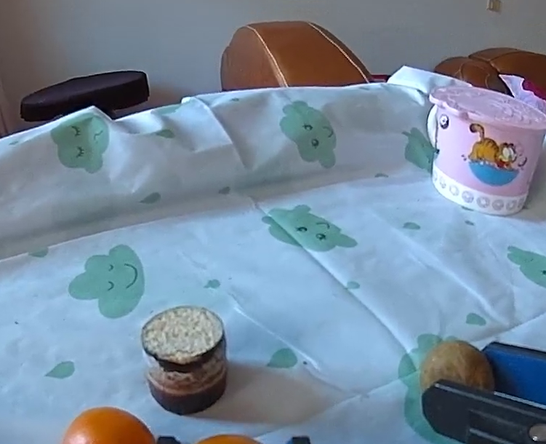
> For this image, determine the depth of the surface at (113, 247).
1) 1.198 m
2) 0.127 m
3) 0.268 m
4) 0.567 m
3) 0.268 m
> Does the surface at (185, 236) or the surface at (121, 65) sit farther from the camera?
1) the surface at (185, 236)
2) the surface at (121, 65)
2) the surface at (121, 65)
> farther from camera: the surface at (542, 62) or the surface at (248, 129)?
1) the surface at (248, 129)
2) the surface at (542, 62)
2) the surface at (542, 62)
> Depth of the surface at (185, 144) from the viewer?
1) 0.319 m
2) 0.193 m
1) 0.319 m
> Need depth of the surface at (466, 117) from the camera.
1) 0.301 m
2) 0.199 m
1) 0.301 m
